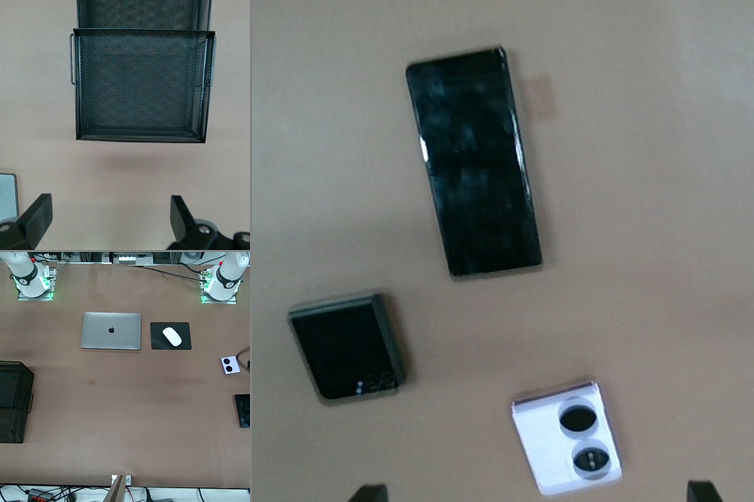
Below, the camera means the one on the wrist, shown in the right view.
> Report the distance the long phone at (473, 161) lies ahead of the fingertips along the gripper's heading.
approx. 222 mm
> Is the long phone at (473, 161) sitting left or right of the fingertips?
left
